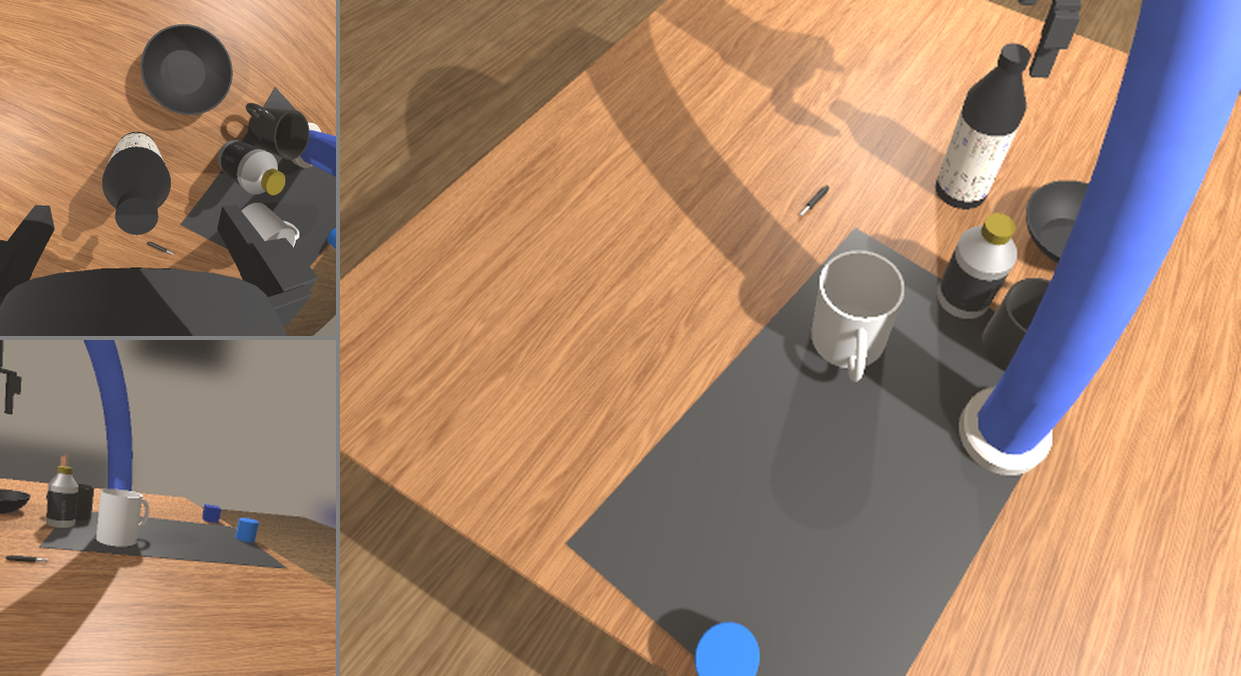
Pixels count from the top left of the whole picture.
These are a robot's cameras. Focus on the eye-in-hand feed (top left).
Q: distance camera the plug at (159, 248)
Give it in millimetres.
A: 383 millimetres or so.
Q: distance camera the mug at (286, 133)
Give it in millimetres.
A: 335 millimetres or so.
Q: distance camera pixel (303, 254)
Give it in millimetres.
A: 477 millimetres or so.
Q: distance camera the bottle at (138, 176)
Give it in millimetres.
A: 167 millimetres or so.
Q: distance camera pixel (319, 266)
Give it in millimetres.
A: 1729 millimetres or so.
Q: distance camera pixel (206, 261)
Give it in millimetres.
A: 422 millimetres or so.
